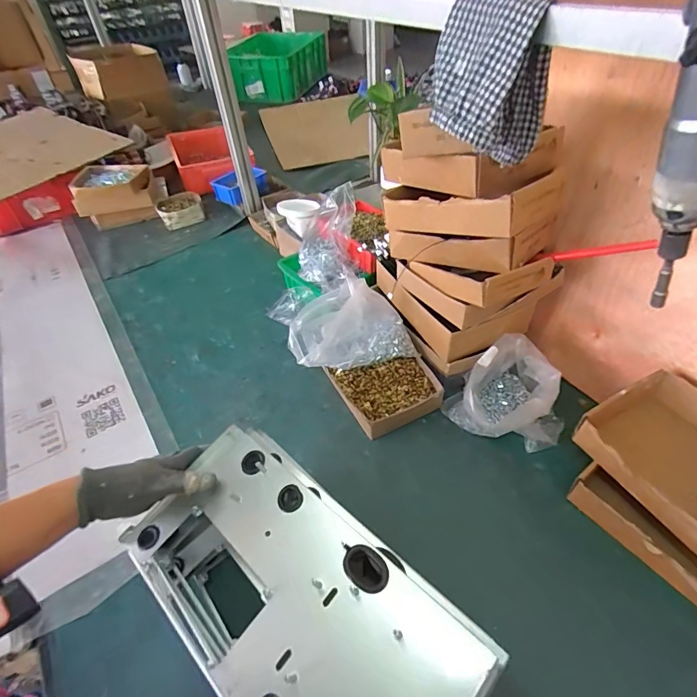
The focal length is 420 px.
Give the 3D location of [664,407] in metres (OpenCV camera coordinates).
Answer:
(0.453, 0.084, 0.598)

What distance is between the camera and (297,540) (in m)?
0.427

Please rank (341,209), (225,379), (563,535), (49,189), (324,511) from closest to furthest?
(324,511), (563,535), (225,379), (341,209), (49,189)

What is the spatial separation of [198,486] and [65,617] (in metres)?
0.263

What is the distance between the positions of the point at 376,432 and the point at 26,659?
51.8cm

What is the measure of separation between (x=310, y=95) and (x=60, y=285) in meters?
1.538

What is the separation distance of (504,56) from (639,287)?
474mm

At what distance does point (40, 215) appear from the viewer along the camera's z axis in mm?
1252

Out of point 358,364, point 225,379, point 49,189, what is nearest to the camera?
point 358,364

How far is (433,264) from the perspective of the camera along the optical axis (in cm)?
64.3

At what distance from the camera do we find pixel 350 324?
68.9 centimetres

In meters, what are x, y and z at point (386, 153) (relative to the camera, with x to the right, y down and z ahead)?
(0.059, -0.305, 0.653)

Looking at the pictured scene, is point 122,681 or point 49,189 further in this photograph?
point 49,189

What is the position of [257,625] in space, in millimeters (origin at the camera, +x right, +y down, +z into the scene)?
(-84, 258, 389)

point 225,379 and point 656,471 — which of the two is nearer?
point 656,471

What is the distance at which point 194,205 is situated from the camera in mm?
1185

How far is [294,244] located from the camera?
1041 millimetres

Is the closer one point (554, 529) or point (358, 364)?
point (554, 529)

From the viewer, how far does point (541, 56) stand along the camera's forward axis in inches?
14.08

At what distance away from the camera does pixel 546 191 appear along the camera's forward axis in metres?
0.568

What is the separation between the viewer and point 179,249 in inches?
44.29

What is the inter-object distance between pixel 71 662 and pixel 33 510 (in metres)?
0.236

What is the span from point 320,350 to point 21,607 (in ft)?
1.411
